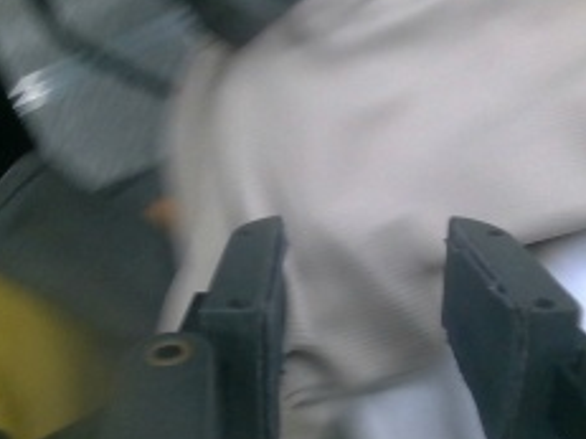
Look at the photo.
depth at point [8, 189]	26.6 cm
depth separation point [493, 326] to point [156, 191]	18.5 cm
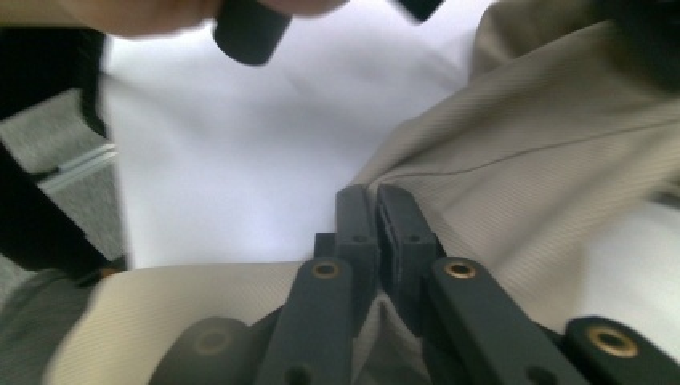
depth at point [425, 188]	12.1 cm
